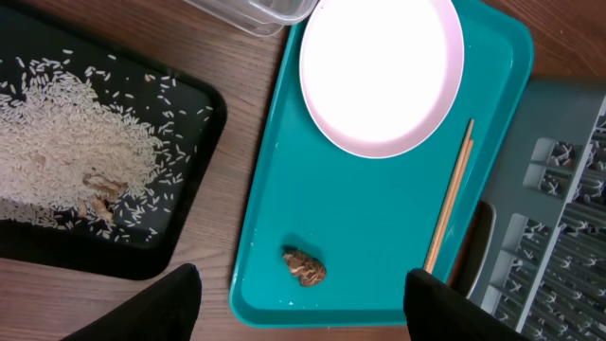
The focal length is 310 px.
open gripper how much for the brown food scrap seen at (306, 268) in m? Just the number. 0.030
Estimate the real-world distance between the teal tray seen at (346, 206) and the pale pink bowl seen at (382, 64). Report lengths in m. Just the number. 0.164
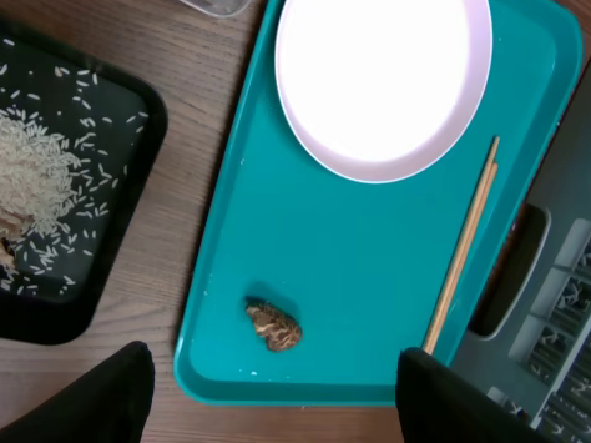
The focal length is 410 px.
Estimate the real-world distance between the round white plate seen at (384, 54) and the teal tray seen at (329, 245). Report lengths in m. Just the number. 0.163
